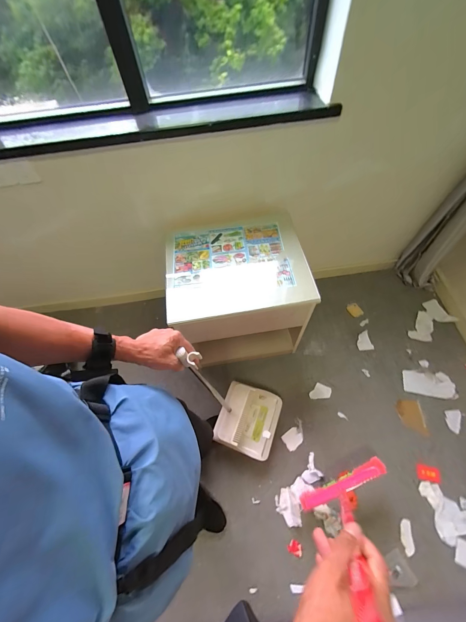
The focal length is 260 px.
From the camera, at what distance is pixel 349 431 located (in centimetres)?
116.2

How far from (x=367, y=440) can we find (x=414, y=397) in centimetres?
30.8

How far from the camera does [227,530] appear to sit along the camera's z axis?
1031mm

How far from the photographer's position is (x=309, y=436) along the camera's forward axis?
1.160 meters

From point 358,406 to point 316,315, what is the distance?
51.0 centimetres

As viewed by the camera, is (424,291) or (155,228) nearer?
(155,228)

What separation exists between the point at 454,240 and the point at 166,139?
4.335 feet

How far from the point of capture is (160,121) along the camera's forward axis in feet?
2.899

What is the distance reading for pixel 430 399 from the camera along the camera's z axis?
1.209 m

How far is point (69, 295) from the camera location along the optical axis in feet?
4.524

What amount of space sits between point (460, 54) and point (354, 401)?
4.093 feet

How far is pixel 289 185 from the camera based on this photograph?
3.377 ft

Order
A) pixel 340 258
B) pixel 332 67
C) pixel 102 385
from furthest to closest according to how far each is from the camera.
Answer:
pixel 340 258
pixel 332 67
pixel 102 385

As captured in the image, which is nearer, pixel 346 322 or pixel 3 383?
pixel 3 383

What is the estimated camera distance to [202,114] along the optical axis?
88.8 cm

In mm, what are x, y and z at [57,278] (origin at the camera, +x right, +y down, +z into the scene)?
(-878, -162, 1284)

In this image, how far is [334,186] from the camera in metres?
1.047

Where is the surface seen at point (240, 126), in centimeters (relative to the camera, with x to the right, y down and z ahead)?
(2.3, -57.7, 80.4)

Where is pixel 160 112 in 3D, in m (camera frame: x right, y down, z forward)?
(-0.243, -0.661, 0.853)

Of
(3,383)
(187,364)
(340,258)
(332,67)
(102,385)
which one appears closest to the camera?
(3,383)

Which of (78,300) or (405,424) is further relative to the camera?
(78,300)

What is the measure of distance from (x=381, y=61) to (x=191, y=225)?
79.4 centimetres

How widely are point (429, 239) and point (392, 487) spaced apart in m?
1.141
